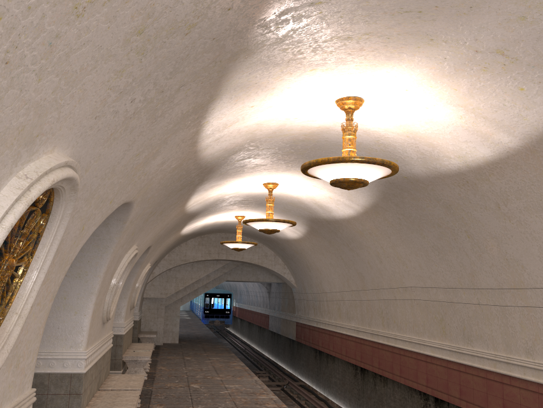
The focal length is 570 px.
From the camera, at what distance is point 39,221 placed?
300 cm

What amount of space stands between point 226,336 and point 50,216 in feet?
117

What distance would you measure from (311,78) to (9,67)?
3.63 meters

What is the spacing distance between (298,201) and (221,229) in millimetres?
7165

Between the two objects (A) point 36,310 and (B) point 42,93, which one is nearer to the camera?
(B) point 42,93

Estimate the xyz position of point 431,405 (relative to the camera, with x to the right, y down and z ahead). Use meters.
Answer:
(2.87, 3.60, 10.17)

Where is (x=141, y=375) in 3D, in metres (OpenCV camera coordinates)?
(-2.27, 2.98, 9.93)

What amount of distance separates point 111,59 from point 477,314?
7.43m

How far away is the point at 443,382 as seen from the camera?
957 centimetres

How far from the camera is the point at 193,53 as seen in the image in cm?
335

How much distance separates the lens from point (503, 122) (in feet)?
18.1

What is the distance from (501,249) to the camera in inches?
291

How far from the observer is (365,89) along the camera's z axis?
562 centimetres

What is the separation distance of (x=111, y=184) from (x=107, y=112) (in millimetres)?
1395

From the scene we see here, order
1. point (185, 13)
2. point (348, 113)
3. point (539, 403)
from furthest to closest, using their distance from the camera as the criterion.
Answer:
point (539, 403), point (348, 113), point (185, 13)

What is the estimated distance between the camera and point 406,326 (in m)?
11.1

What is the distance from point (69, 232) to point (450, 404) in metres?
7.77

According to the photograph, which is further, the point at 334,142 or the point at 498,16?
the point at 334,142

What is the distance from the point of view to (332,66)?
4936mm

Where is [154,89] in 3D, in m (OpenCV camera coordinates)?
(-0.71, -0.69, 3.39)

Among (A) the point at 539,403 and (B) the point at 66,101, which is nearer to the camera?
(B) the point at 66,101

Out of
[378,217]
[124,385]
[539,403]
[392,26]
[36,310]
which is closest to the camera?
[36,310]

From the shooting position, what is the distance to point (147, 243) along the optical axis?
10384mm
